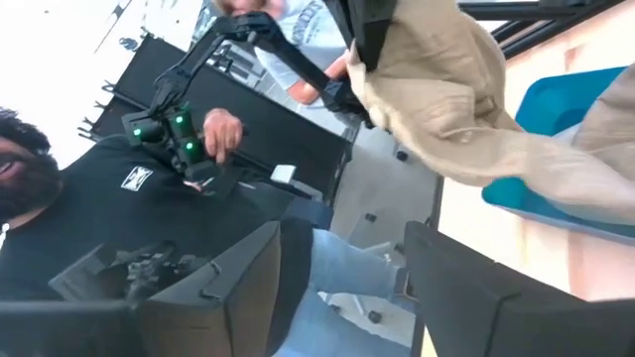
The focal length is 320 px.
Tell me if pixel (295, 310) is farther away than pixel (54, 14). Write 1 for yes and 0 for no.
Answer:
0
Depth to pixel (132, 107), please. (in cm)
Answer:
202.1 centimeters
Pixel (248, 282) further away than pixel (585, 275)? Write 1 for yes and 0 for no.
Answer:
0
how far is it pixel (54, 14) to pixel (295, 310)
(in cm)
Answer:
395.0 centimeters
